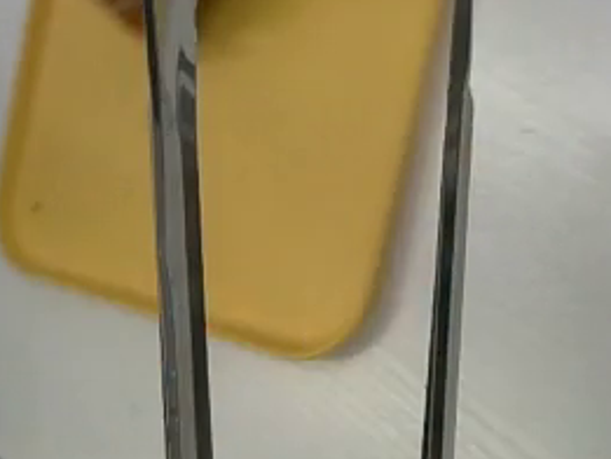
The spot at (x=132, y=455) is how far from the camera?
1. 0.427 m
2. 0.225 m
1
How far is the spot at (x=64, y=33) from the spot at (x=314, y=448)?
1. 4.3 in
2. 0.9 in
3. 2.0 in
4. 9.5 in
4
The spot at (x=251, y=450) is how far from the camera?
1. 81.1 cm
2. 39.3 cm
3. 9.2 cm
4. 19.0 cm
2
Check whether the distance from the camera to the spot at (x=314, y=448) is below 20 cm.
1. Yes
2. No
2
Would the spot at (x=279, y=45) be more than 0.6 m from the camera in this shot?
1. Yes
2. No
2
